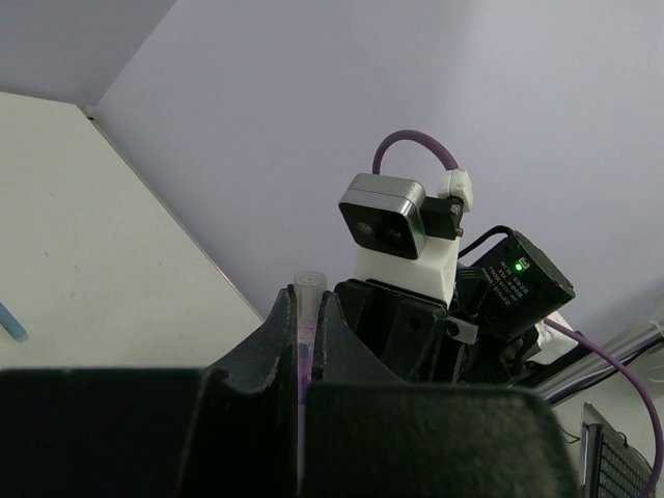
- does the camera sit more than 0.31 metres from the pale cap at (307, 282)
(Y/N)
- N
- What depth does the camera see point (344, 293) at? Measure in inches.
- About 8.6 inches.
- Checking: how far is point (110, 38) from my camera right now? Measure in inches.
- I'd say 28.3 inches.
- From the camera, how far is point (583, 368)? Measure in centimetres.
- About 68.4 centimetres.
